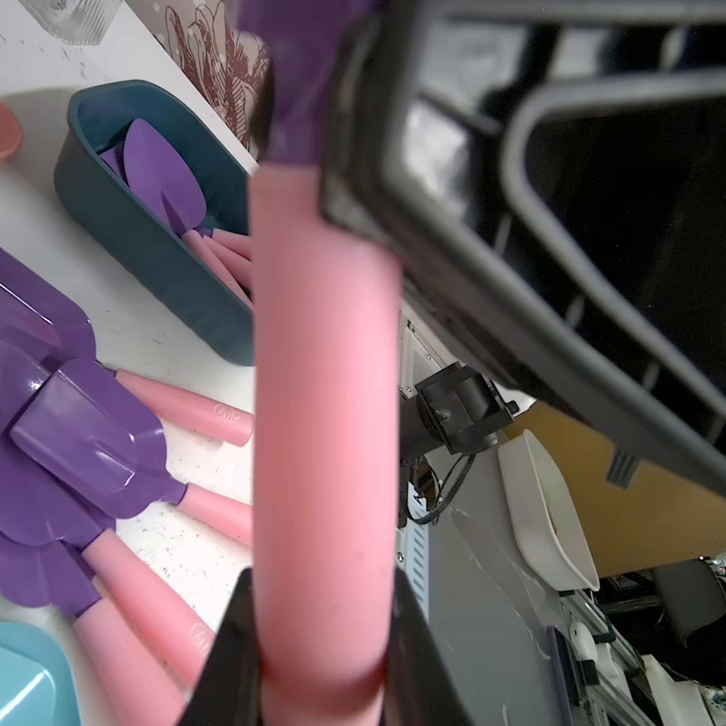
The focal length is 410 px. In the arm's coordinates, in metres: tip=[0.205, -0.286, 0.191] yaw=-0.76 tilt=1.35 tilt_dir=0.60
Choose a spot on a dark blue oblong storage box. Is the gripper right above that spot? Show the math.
Dark blue oblong storage box: pixel (95, 195)
Going straight down, the gripper lands at: (324, 585)
Gap right in the image ≈ -0.100 m
Gap up in the image ≈ 0.246 m
Image right, in the arm's axes = (cos(yaw), sin(yaw)) = (cos(-0.76), sin(-0.76)) = (0.725, -0.689)
Image up, in the arm's axes = (-sin(yaw), cos(yaw)) = (0.689, 0.725)
Move = gap right × image right + gap up × image up = -0.100 × (0.725, -0.689) + 0.246 × (0.689, 0.725) = (0.097, 0.247) m
Target = tip + move = (0.205, -0.286) + (0.097, 0.247) = (0.302, -0.039) m
Length of the move = √(0.097² + 0.247²) = 0.265 m
Lined up (within 0.02 m)? 0.265 ≥ 0.02, so no
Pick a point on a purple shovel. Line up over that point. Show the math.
Purple shovel: pixel (87, 432)
Going straight down, the gripper lands at: (324, 585)
Gap right in the image ≈ -0.036 m
Gap up in the image ≈ 0.103 m
Image right, in the arm's axes = (cos(yaw), sin(yaw)) = (cos(-0.76), sin(-0.76)) = (0.725, -0.689)
Image up, in the arm's axes = (-sin(yaw), cos(yaw)) = (0.689, 0.725)
Move = gap right × image right + gap up × image up = -0.036 × (0.725, -0.689) + 0.103 × (0.689, 0.725) = (0.045, 0.099) m
Target = tip + move = (0.205, -0.286) + (0.045, 0.099) = (0.250, -0.187) m
Length of the move = √(0.045² + 0.099²) = 0.109 m
Lined up before the move (within 0.02 m)? 0.109 ≥ 0.02, so no
